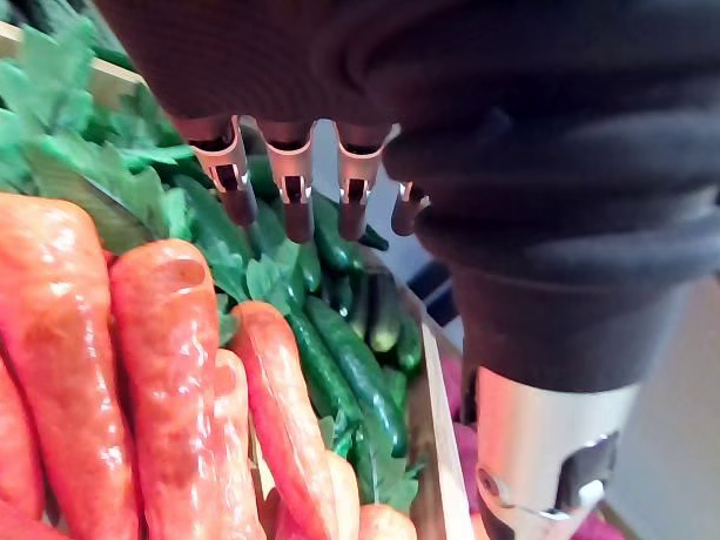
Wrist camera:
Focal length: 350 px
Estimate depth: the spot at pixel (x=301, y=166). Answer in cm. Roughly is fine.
roughly 15 centimeters
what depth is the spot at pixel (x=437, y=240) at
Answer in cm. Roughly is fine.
roughly 6 centimeters
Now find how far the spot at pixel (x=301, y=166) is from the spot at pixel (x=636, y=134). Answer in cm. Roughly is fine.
roughly 13 centimeters
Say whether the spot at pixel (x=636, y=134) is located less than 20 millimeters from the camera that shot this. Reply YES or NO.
NO
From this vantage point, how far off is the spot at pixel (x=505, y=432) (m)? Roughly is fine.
roughly 0.07 meters
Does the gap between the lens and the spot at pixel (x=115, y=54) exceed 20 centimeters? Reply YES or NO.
YES
